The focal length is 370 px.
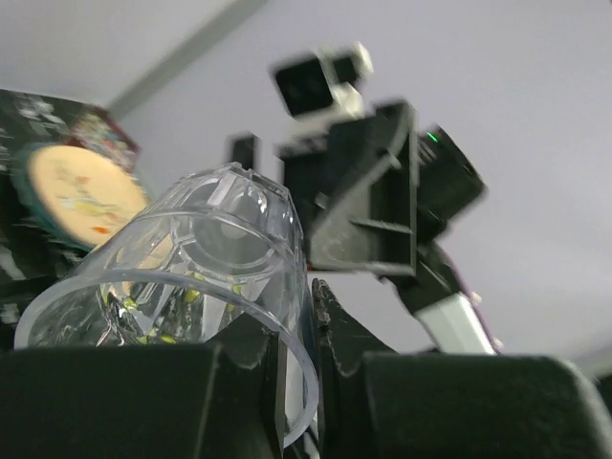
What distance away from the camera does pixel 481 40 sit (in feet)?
2.366

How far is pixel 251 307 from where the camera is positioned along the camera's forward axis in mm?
99

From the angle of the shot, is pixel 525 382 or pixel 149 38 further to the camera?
pixel 149 38

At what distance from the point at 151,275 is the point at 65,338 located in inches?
2.17

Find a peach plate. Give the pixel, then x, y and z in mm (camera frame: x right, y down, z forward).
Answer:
[81,191], at (-364, -67, 596)

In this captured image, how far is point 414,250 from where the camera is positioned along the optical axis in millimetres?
211

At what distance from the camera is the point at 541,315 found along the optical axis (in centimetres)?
83.2

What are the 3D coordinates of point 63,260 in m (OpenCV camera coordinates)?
(-0.358, 0.041, 0.542)

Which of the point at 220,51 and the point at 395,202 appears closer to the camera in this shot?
the point at 395,202

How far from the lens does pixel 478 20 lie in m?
0.714

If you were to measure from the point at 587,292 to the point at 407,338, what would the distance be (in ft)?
1.312

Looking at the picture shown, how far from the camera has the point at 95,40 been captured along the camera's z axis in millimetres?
638

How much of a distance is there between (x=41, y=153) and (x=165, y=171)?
0.326 meters

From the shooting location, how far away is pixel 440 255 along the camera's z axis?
0.345 meters

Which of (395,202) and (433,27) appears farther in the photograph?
(433,27)

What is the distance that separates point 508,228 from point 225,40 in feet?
2.379

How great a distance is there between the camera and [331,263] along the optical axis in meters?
0.157

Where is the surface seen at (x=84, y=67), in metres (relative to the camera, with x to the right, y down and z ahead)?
(-0.416, -0.309, 0.688)
